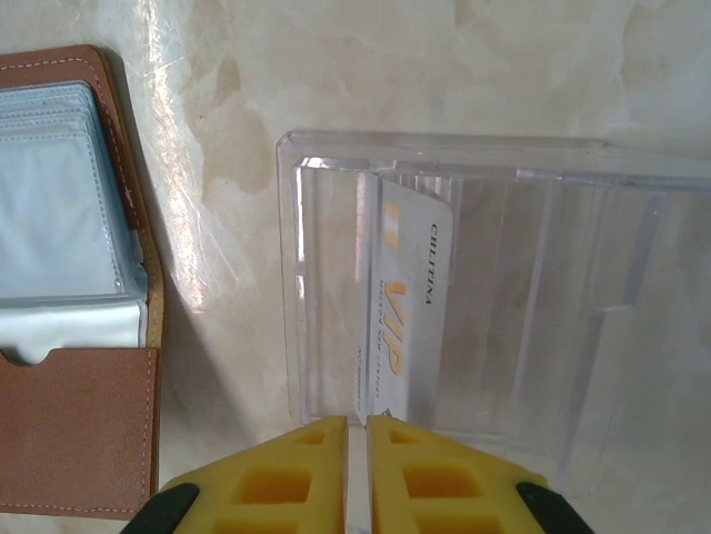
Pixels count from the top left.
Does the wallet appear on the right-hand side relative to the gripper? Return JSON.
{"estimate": false}
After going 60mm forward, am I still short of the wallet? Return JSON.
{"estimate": false}
